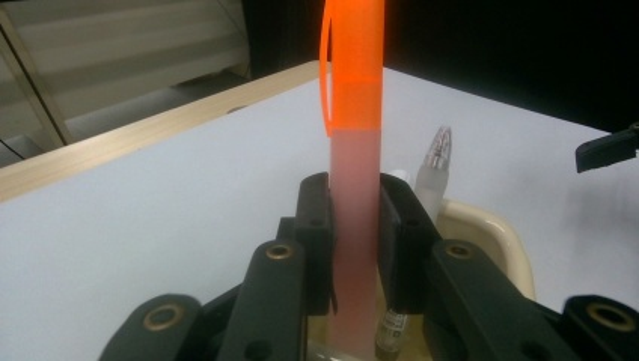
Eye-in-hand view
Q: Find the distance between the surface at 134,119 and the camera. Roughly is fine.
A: 166 centimetres.
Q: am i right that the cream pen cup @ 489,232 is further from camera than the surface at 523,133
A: No.
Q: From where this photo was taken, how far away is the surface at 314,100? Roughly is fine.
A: 45 centimetres.
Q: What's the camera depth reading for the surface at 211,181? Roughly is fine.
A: 31 centimetres.
